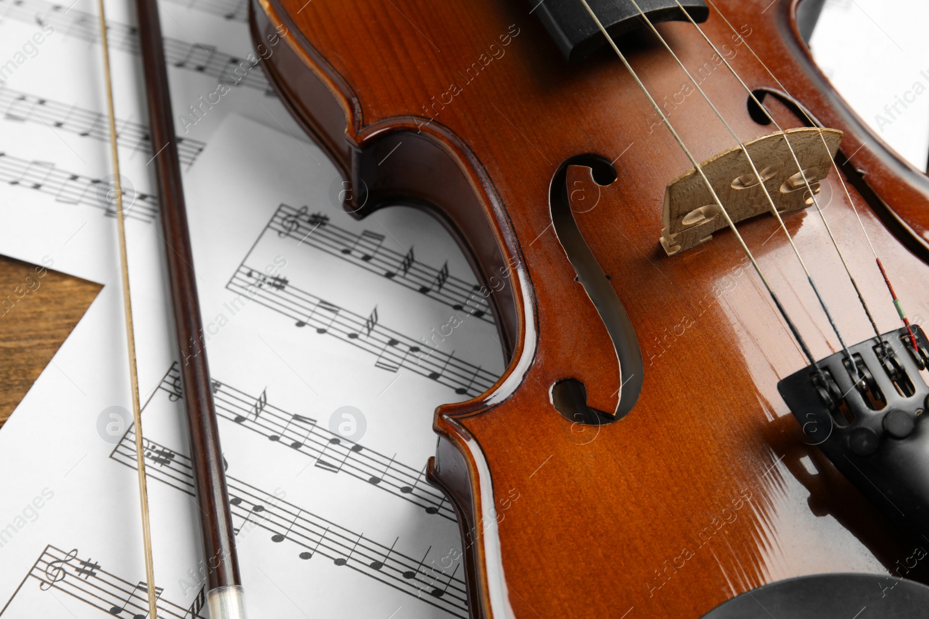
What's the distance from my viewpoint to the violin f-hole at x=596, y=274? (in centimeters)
About 22.9 cm
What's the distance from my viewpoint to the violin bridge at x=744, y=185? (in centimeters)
About 22.2 cm
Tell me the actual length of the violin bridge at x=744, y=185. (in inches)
About 1.6 in
